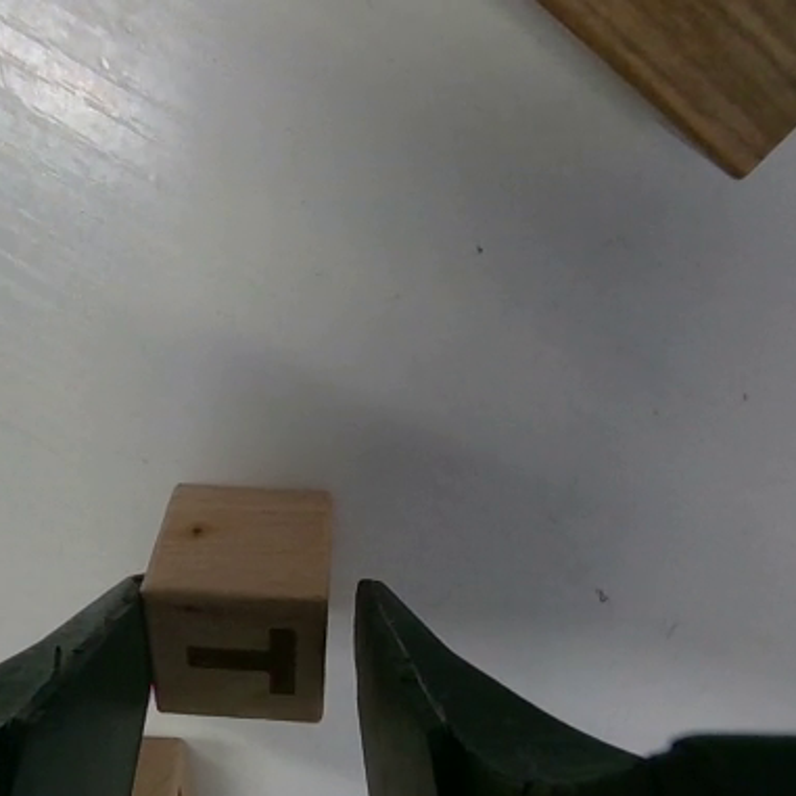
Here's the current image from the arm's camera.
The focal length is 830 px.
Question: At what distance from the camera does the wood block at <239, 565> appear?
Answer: Close to 13.4cm.

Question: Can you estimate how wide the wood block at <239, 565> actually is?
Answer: Roughly 2.9cm.

